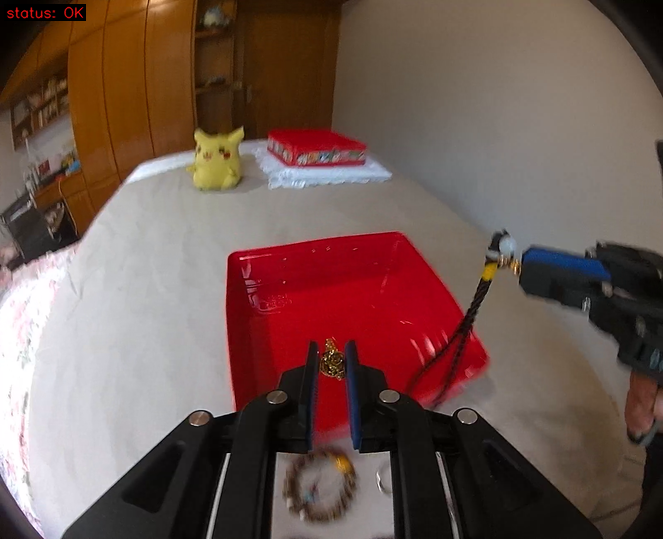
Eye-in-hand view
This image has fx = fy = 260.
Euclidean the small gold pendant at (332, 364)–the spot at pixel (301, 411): 54 mm.
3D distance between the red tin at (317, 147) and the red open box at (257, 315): 510 mm.
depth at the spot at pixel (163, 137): 1394 mm.
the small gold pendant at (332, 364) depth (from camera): 127 mm.
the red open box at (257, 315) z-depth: 324 mm.
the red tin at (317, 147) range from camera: 623 mm.
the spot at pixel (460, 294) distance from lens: 382 mm.
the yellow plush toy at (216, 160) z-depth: 495 mm.
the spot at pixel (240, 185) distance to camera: 594 mm.
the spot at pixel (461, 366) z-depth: 268 mm.
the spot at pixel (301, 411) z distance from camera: 75 mm.
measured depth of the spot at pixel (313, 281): 367 mm.
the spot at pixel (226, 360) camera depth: 273 mm.
